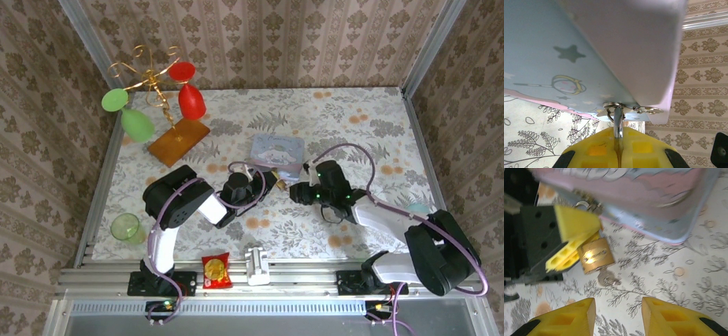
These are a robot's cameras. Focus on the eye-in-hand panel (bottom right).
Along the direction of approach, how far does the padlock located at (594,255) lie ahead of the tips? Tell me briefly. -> Roughly 3.7 centimetres.
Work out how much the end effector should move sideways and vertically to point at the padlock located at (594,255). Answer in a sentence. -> Shift it 2.1 centimetres to the left and 1.8 centimetres up.
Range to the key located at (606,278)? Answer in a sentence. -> It's 17.1 centimetres away.
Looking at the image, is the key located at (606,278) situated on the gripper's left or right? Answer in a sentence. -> I'd say left.
